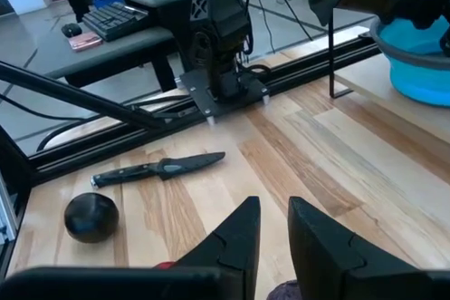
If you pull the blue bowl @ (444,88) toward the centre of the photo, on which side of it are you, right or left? left
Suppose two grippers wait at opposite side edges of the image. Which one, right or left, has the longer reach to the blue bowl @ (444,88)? left
